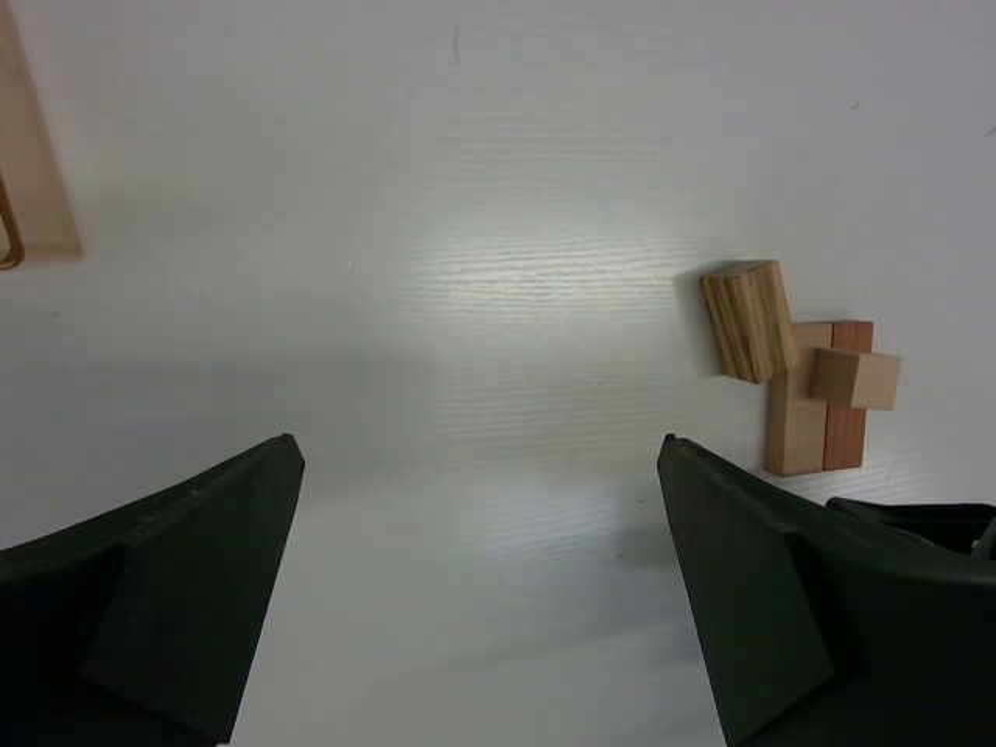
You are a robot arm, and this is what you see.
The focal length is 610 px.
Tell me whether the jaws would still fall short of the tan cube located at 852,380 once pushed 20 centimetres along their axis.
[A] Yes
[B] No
B
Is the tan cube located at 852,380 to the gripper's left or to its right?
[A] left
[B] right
B
